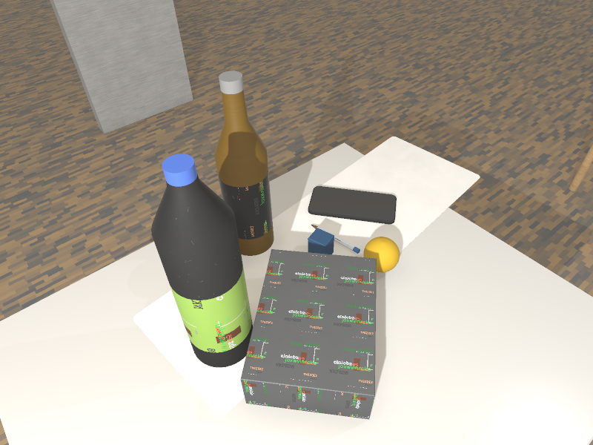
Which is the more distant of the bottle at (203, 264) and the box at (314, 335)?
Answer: The box.
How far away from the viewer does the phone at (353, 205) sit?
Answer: 814 mm.
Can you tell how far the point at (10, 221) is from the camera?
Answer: 1713 mm.
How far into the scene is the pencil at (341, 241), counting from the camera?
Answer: 750 mm.
